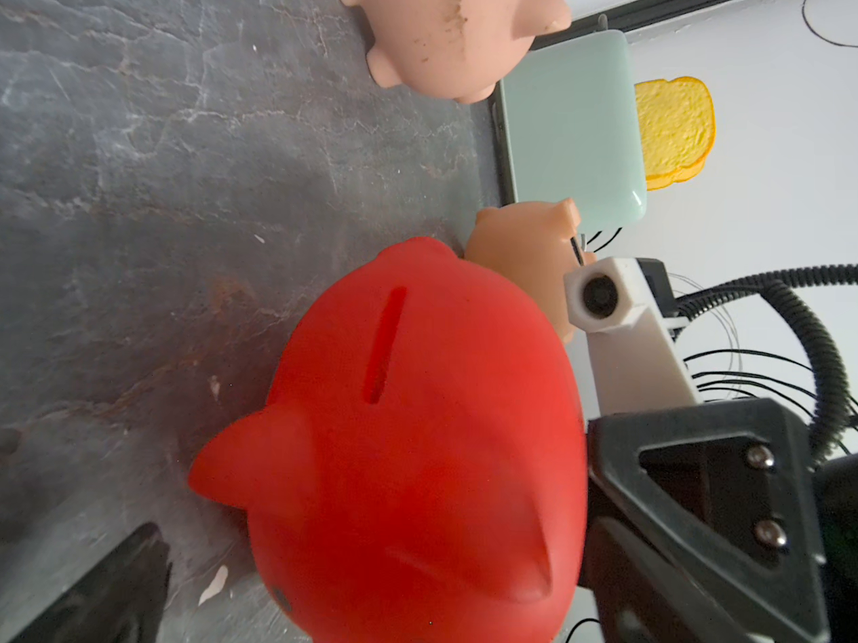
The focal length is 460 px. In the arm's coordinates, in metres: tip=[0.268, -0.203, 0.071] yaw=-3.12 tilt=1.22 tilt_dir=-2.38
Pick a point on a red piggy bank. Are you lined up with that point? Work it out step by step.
Red piggy bank: at (404, 471)
Spot straight below the gripper: (159, 487)
Offset right in the picture ≈ -0.007 m (measured parallel to the ground, though from here the point appears right of the landing spot)
Offset up in the picture ≈ 0.011 m
Picture right, in the arm's axes = (cos(yaw), sin(yaw)) = (cos(-3.12), sin(-3.12)) = (-1.000, -0.022)
Picture up, in the arm's axes = (-sin(yaw), cos(yaw)) = (0.022, -1.000)
Move = offset right × picture right + offset up × picture up = -0.007 × (-1.000, -0.022) + 0.011 × (0.022, -1.000) = (0.007, -0.011) m
Goal = tip + move = (0.268, -0.203) + (0.007, -0.011) = (0.275, -0.214) m
Distance to move = √(0.007² + (-0.011)²) = 0.013 m
Lined up (within 0.02 m)? 0.013 < 0.02, so yes
